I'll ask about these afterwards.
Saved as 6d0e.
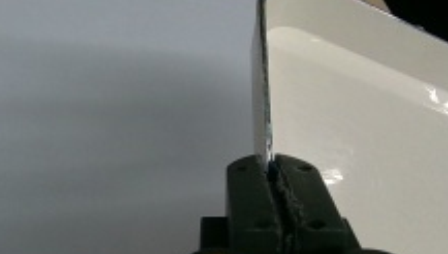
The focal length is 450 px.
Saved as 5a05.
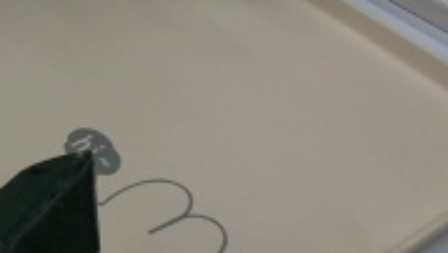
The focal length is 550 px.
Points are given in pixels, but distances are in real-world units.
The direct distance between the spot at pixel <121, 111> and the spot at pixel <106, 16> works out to 0.090 metres.
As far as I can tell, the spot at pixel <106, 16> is 0.321 metres from the camera.
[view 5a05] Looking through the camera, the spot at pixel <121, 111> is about 0.255 metres away.
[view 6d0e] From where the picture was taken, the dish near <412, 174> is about 0.165 metres away.
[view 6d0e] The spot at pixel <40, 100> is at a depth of 0.213 metres.
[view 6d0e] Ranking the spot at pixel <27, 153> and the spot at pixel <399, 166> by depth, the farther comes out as the spot at pixel <27, 153>.
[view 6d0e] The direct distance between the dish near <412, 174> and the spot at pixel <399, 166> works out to 0.006 metres.
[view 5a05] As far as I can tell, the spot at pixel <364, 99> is 0.273 metres from the camera.
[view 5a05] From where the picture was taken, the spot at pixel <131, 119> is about 0.251 metres away.
